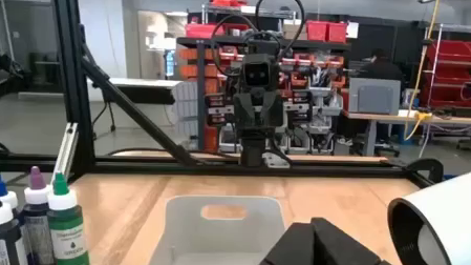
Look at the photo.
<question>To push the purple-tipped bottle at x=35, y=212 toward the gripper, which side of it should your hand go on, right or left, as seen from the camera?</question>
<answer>left</answer>
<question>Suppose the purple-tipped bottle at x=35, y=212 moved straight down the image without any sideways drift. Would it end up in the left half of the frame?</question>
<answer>yes</answer>
